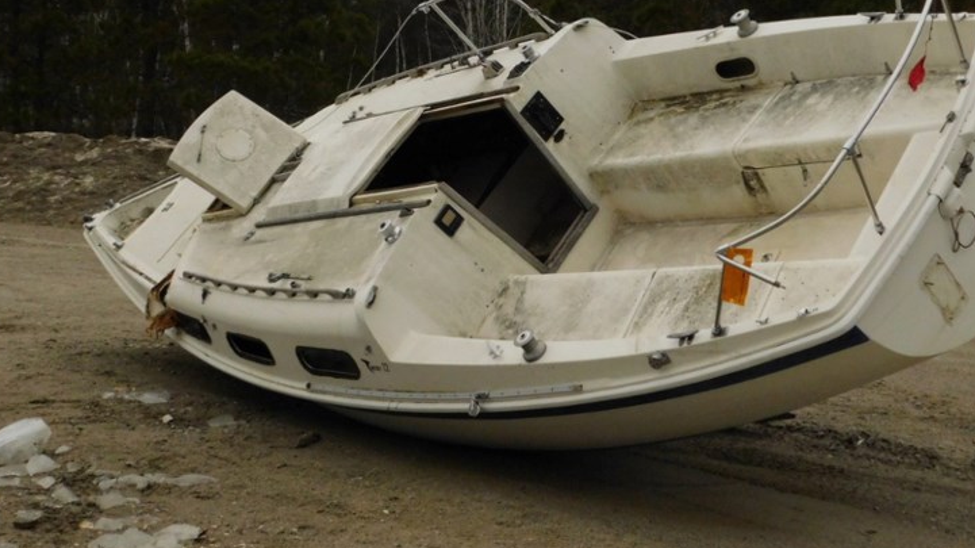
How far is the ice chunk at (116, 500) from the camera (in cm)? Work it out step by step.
Endpoints: (95, 505), (137, 497)
True size ≈ 18.9 cm
Size in the image = sqrt((137 - 95)^2 + (505 - 497)^2) = 43 px
Focal length ≈ 1310 px
Distance from the camera = focal length * true size / size in the image = 1310 * 18.9 / 43 = 575.8 cm
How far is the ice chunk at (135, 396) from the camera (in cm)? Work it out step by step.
Endpoints: (101, 395), (170, 399)
True size ≈ 40.4 cm
Size in the image = sqrt((170 - 101)^2 + (399 - 395)^2) = 69 px
Distance from the camera = focal length * true size / size in the image = 1310 * 40.4 / 69 = 767.0 cm
